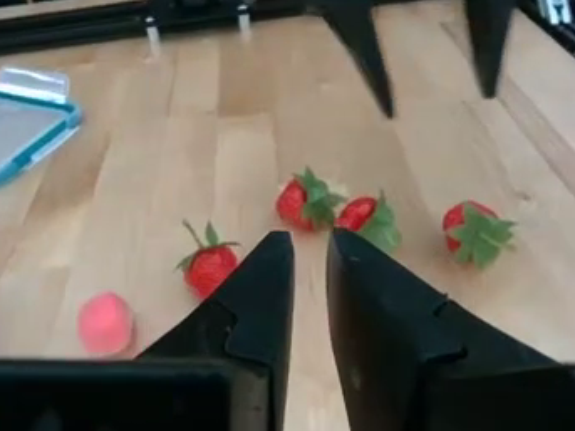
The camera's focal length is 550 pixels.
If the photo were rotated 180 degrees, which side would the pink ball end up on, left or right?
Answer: right
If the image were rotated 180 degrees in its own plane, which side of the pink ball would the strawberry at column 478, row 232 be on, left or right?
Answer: left
